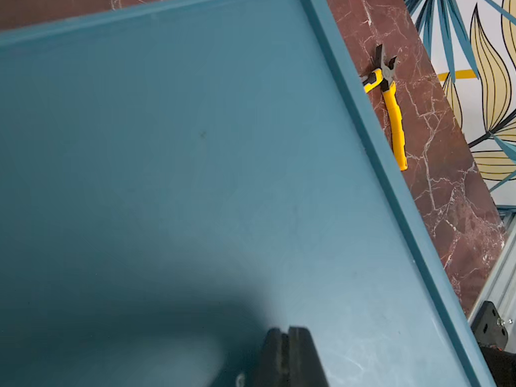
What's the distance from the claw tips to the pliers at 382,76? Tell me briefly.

The pliers at 382,76 lie roughly 17.4 inches from the fingertips.

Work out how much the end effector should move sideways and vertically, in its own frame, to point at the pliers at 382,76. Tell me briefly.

Shift 5.5 inches to the right and 1.6 inches down.

